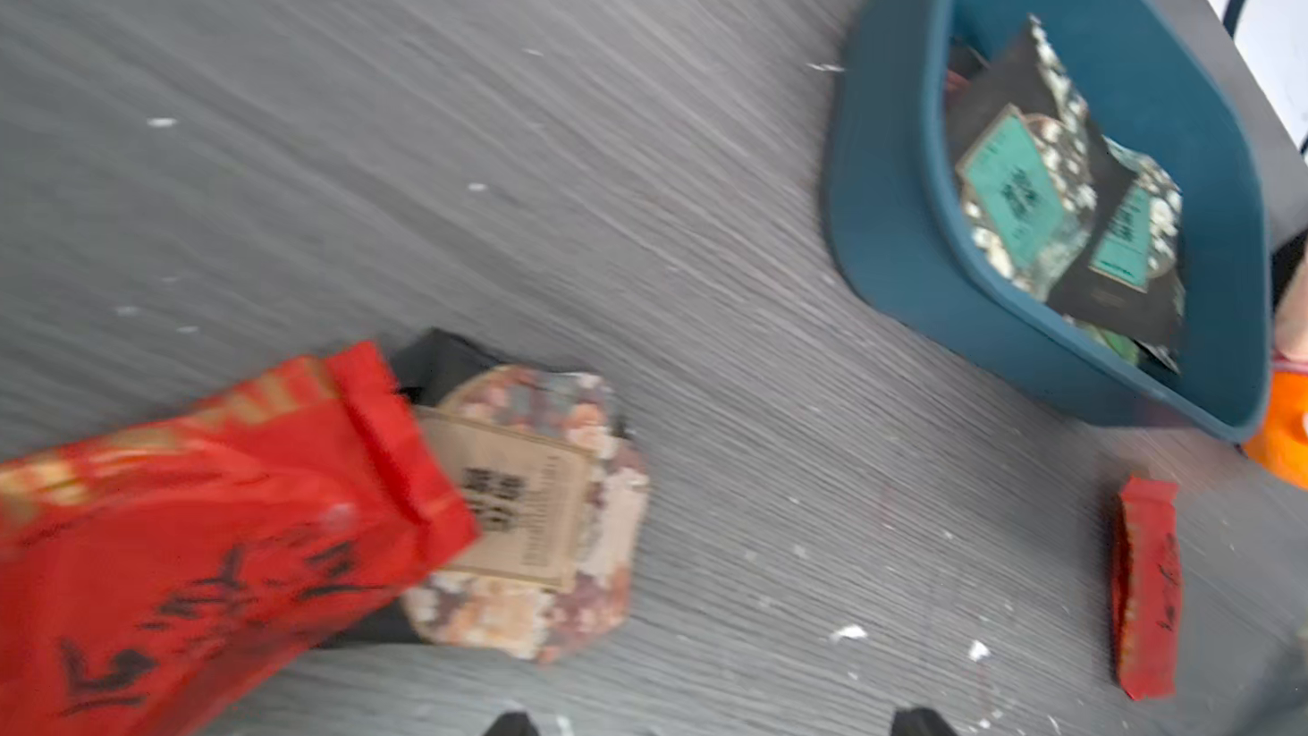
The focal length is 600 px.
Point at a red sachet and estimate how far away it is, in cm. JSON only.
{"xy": [111, 561], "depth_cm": 10.8}
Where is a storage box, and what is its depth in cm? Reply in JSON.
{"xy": [882, 197], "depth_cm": 19.8}
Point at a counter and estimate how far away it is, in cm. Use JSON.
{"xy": [296, 122], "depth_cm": 15.3}
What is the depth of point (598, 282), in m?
0.19
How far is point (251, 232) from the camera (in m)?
0.15
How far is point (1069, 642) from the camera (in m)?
0.30
